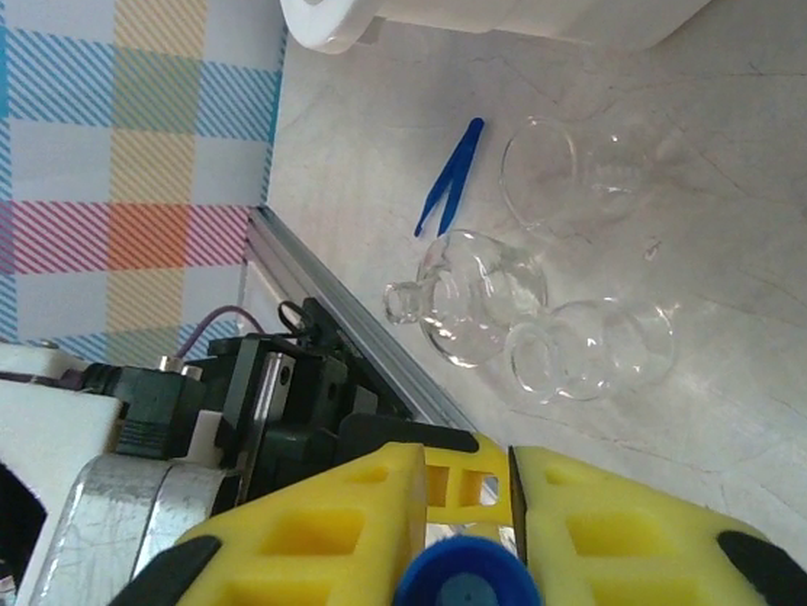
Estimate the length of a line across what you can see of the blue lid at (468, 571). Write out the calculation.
Real size ≈ 1.3 cm
Endpoints: (405, 571), (527, 571)
Size in pixels = 527 - 405 = 122 px
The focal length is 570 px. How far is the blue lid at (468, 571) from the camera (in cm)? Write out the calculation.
Distance from the camera = focal length × real size / size in pixels = 570 × 1.3 / 122 = 6.1 cm
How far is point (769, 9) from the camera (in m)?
0.233
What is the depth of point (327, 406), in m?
0.189
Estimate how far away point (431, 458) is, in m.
0.159
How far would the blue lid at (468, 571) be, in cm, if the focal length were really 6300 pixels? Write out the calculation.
Distance from the camera = focal length × real size / size in pixels = 6300 × 1.3 / 122 = 67.1 cm
